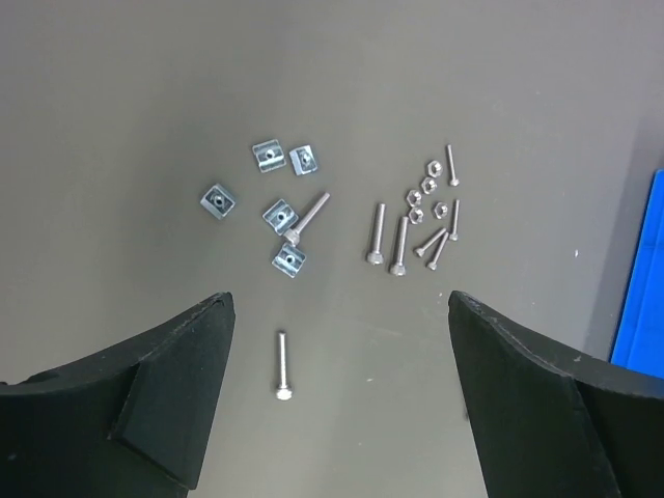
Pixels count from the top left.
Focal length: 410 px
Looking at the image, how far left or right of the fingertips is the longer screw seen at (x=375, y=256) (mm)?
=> right 28
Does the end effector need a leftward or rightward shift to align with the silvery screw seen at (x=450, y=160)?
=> right
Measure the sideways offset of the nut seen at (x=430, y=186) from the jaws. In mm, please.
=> right 75
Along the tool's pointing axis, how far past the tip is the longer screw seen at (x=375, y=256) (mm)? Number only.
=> 122
